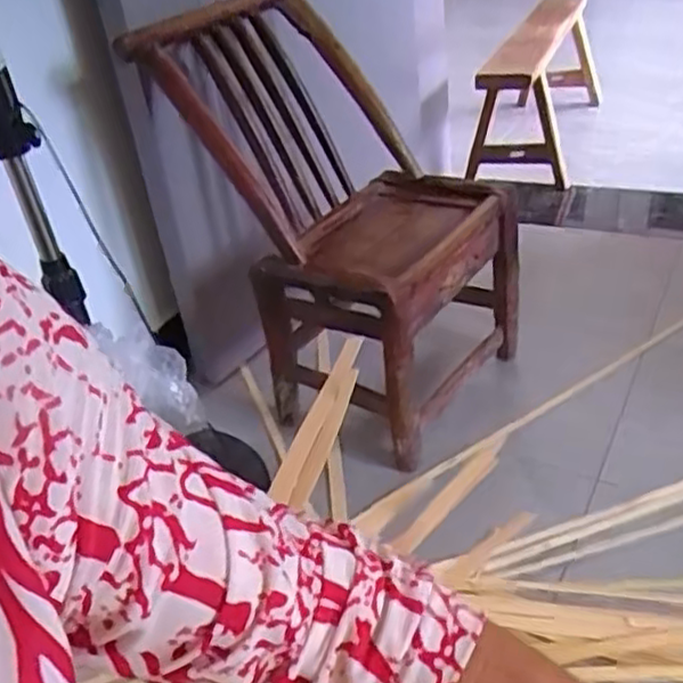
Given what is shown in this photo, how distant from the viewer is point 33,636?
23.0 cm

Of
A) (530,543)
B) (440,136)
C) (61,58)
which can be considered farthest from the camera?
(440,136)

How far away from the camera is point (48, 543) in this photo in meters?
0.225

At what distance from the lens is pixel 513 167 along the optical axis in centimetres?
229.3

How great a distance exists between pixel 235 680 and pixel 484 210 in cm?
104.7

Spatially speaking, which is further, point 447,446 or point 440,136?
point 440,136

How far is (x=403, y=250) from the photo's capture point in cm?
134.0

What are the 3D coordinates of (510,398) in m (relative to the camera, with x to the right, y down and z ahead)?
(0.289, 0.097, 1.321)

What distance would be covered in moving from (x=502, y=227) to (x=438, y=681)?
105.0 centimetres

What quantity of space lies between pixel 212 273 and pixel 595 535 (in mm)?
725

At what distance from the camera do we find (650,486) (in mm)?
1152

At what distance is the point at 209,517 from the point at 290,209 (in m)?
1.058

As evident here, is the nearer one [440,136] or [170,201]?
[170,201]

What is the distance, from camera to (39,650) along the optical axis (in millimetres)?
232

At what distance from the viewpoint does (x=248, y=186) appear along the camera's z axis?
112.2 centimetres

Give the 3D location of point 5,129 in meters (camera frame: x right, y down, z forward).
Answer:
(-0.375, -0.237, 0.855)

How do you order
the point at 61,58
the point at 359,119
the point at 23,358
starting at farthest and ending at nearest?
the point at 359,119 → the point at 61,58 → the point at 23,358

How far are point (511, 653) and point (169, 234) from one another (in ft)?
3.592

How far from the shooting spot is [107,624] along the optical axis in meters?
0.259

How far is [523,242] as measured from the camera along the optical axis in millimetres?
1751

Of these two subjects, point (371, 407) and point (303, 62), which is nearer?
point (371, 407)

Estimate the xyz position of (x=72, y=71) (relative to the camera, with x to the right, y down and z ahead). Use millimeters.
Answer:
(-423, -425, 1205)

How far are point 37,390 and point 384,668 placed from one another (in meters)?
0.177
